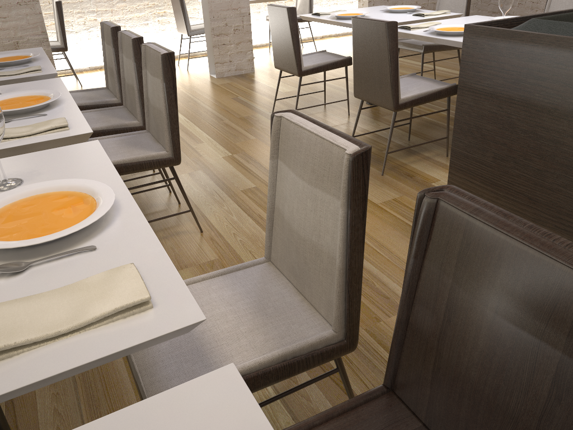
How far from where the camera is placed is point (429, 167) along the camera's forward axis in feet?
10.3

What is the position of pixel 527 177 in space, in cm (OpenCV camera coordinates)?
(92, -6, 189)

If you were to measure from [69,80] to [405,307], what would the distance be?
594 cm

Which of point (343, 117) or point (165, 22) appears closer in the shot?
point (343, 117)

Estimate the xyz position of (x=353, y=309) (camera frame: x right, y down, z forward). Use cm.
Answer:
(16, 27, 115)

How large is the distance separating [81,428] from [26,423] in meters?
1.16

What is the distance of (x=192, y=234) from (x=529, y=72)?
1672 mm

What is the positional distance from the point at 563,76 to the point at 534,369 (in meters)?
1.30

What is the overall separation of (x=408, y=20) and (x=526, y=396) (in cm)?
347

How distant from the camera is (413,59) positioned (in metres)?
6.09

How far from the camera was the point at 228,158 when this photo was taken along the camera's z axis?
3.45m

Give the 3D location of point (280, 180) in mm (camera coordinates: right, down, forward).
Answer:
(-16, -37, 1327)

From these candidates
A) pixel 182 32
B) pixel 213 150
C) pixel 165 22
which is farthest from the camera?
pixel 165 22

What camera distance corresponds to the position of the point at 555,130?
174 cm

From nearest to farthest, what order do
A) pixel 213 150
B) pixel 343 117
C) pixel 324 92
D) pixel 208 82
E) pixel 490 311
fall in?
pixel 490 311
pixel 213 150
pixel 343 117
pixel 324 92
pixel 208 82

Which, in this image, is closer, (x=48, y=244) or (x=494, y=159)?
(x=48, y=244)

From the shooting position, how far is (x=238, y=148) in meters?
3.61

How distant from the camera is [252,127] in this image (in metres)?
4.02

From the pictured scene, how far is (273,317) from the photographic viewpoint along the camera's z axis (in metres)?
1.23

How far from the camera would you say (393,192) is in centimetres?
286

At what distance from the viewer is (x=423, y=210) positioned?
84 centimetres

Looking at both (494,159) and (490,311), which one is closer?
(490,311)

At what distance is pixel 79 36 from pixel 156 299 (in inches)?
245
